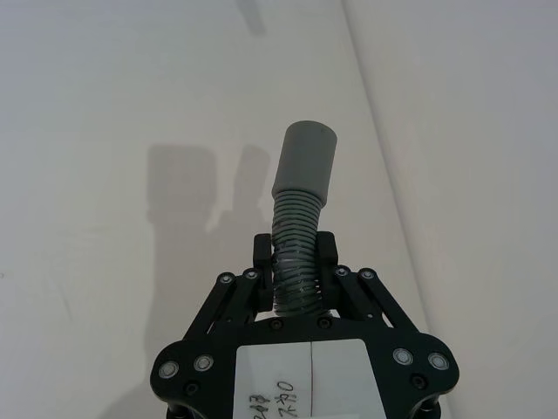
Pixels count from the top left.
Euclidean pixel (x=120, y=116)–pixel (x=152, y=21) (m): 0.092
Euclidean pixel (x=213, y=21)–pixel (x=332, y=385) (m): 0.310
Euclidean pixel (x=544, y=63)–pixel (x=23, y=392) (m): 0.464
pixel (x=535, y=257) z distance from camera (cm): 32.6
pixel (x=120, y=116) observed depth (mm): 241
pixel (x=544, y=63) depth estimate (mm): 309
